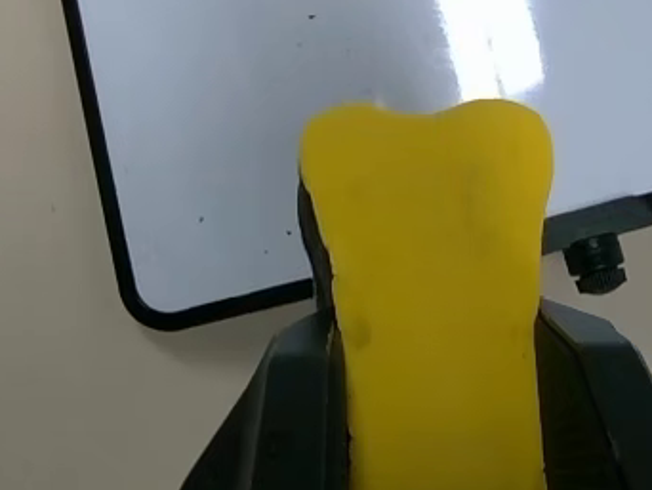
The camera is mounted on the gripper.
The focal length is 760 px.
distance from camera to the surface at <424, 172>?

9.0 centimeters.

Please compare the surface at <582, 414> and the surface at <481, 124> and say which is nearer to the camera.

The surface at <582, 414>.

what is distance of the surface at <447, 290> to the camera

8.6 centimeters.

